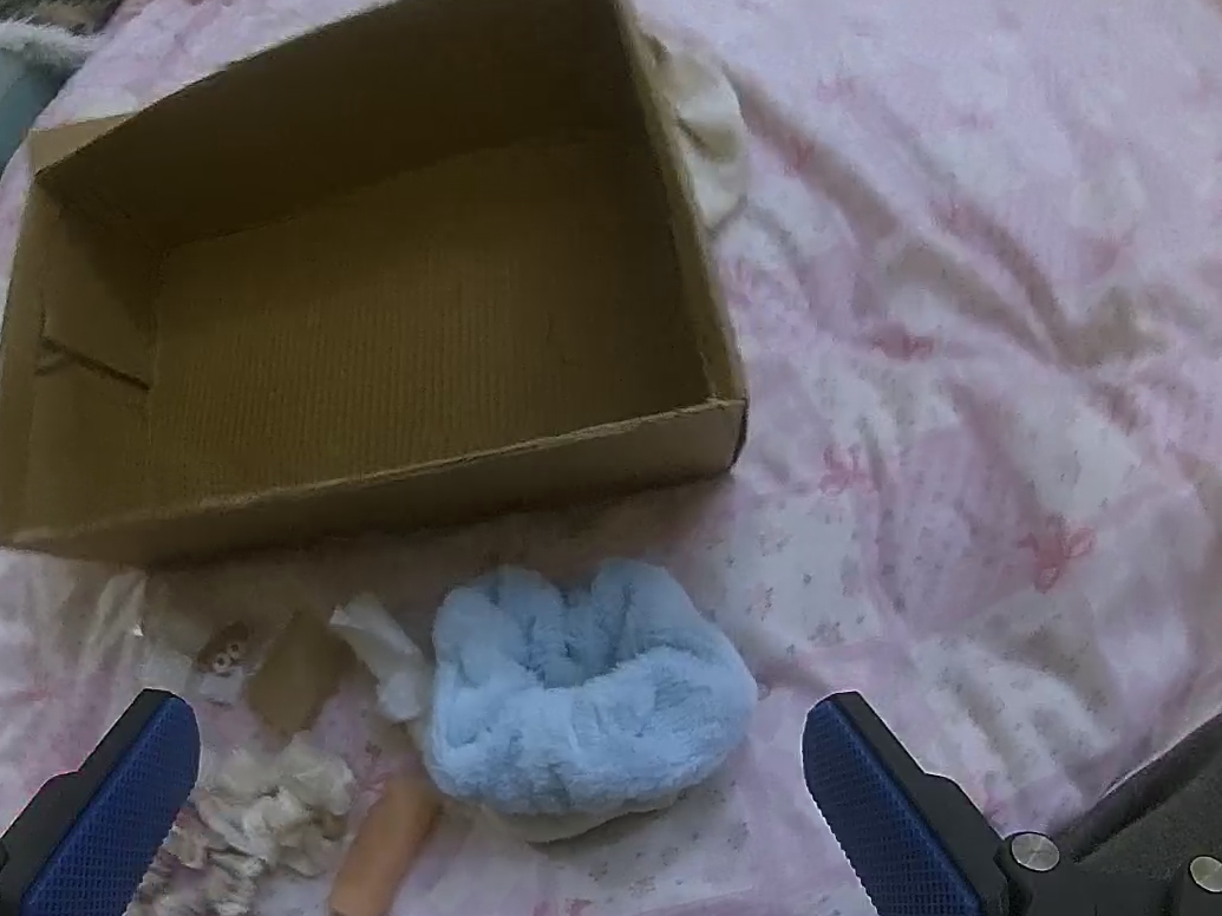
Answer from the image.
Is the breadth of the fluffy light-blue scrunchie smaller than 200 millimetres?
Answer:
yes
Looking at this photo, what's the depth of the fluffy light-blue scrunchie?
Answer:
approx. 186 millimetres
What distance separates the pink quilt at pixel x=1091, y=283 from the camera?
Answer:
approx. 237 millimetres
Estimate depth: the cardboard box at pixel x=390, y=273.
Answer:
approx. 327 millimetres
